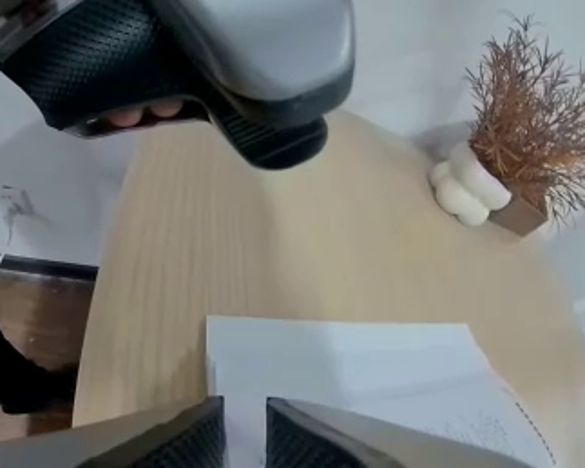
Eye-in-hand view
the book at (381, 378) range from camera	165 mm
